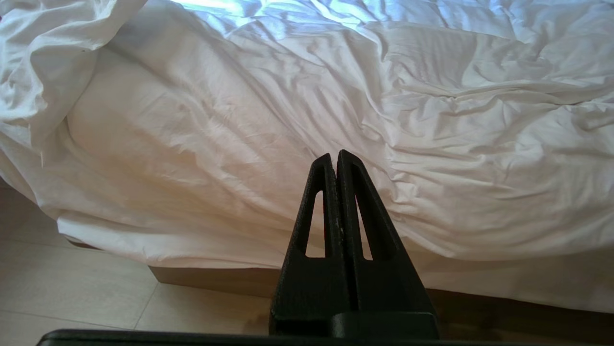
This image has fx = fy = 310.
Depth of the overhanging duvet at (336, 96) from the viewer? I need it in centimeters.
Its depth is about 44.3 cm.
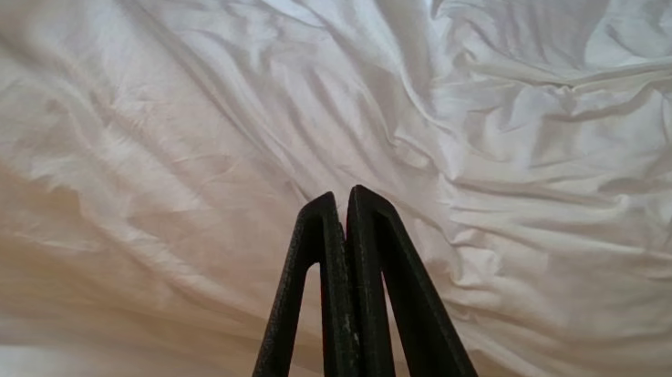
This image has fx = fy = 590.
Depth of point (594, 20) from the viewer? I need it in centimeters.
Its depth is about 57.9 cm.
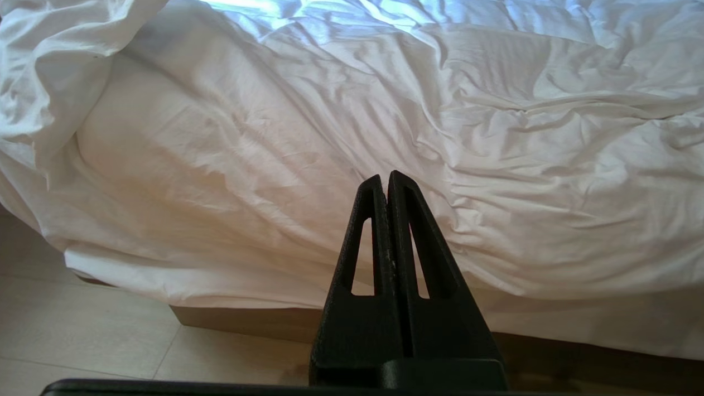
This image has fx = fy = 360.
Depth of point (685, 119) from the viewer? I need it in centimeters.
Its depth is about 43.5 cm.
